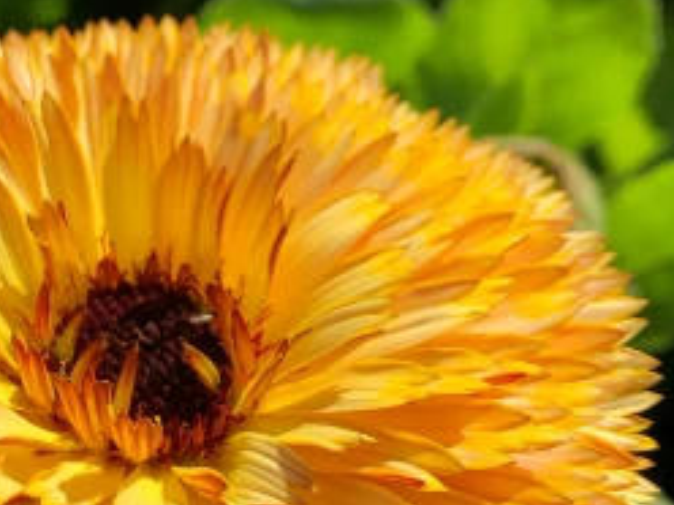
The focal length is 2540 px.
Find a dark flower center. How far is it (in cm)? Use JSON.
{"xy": [158, 348], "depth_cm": 17.3}
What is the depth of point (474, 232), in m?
0.155
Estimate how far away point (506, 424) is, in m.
0.147
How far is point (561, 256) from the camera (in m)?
0.156
